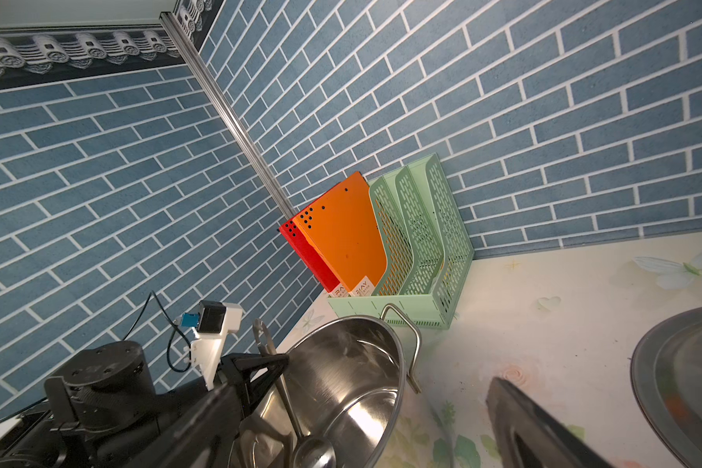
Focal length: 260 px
left or right the slim grey spoon at 287,395: Left
gripper advance to level with the slim grey spoon at 287,395: 20.0 cm
